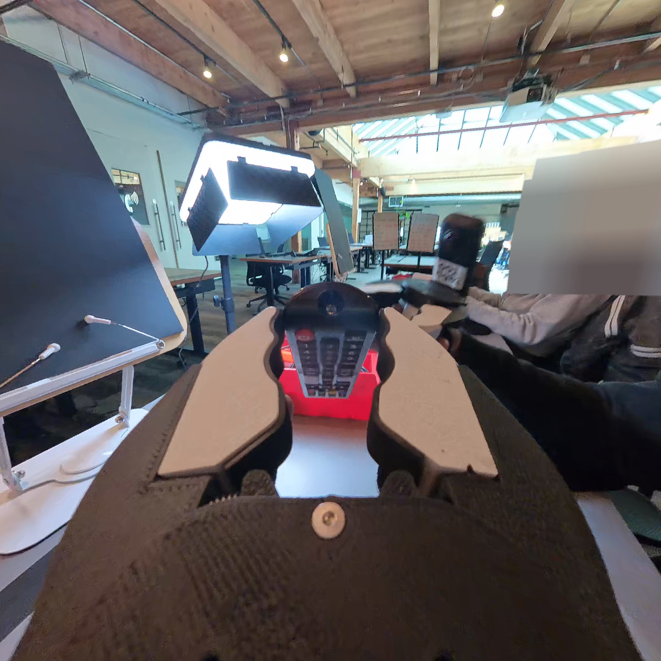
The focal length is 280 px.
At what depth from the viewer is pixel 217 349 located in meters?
0.097

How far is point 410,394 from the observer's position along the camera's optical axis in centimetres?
8.1

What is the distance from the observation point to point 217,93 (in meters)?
4.879

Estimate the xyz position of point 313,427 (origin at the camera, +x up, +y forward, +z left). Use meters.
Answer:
(-0.171, 0.490, 0.031)

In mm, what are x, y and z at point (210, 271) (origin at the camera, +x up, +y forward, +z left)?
(471, 2225, 966)

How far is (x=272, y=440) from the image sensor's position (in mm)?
70

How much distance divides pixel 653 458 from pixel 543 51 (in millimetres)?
4923

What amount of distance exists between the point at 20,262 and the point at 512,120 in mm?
5420

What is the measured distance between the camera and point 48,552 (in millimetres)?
296

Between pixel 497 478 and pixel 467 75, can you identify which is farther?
pixel 467 75

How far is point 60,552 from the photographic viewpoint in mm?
49

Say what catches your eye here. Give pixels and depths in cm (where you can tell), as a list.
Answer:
- red bin (332, 400)
- lit softbox (250, 193): 45.5 cm
- remote (329, 343): 14.3 cm

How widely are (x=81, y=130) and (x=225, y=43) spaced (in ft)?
14.720

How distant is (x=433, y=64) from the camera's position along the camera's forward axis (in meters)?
3.698

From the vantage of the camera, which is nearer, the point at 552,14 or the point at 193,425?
the point at 193,425

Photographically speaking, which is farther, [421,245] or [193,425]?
[421,245]

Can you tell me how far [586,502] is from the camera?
1.135ft

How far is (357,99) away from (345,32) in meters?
1.146
